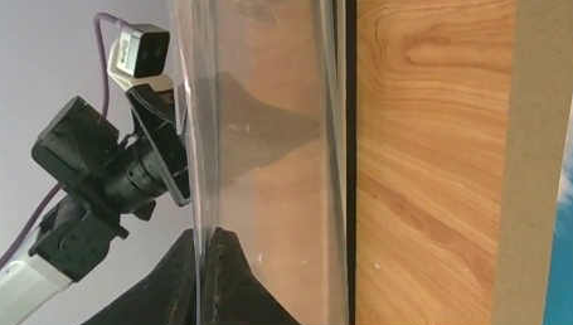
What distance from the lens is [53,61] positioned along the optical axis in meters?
0.82

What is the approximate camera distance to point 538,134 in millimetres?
210

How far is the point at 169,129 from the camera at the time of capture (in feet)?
1.38

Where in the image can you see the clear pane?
(256,67)

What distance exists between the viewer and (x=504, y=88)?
0.768 feet

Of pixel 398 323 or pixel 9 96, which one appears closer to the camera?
pixel 398 323

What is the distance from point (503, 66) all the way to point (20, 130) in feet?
2.57

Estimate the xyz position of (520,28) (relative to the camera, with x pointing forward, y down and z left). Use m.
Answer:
(0.215, -0.050, -0.087)

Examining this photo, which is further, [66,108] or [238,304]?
[66,108]

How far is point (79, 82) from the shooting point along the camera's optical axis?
0.83 metres

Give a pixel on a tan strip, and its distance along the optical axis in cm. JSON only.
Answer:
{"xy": [552, 67], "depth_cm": 20.1}

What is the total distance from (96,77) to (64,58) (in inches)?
2.21

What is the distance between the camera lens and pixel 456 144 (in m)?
0.27

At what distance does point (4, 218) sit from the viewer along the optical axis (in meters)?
0.85

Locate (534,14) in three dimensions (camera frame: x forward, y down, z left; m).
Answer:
(0.208, -0.054, -0.089)

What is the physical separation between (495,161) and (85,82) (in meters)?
0.73

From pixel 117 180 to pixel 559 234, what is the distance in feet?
1.27

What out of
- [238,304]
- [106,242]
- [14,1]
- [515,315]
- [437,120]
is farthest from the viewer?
[14,1]

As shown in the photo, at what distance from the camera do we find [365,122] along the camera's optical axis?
0.38 metres
